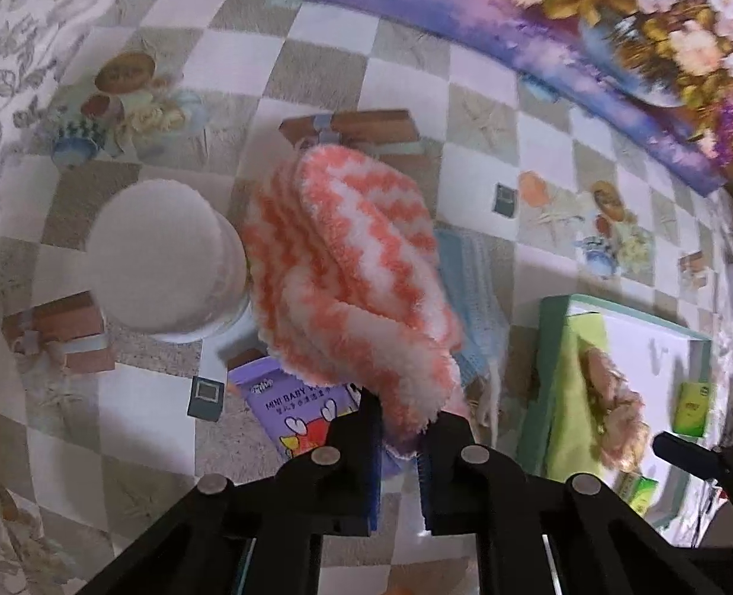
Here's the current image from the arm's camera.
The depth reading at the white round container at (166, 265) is 4.0 inches.
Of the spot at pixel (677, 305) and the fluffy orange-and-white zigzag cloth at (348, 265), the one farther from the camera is the spot at pixel (677, 305).
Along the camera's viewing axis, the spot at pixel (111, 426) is 6.9 inches out.
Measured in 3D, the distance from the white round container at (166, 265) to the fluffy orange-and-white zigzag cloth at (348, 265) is 2.6 inches.
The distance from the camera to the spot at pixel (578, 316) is 10.2 inches.
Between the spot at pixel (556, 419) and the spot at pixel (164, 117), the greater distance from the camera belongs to the spot at pixel (556, 419).
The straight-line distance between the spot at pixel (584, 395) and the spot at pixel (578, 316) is 2.6 inches.
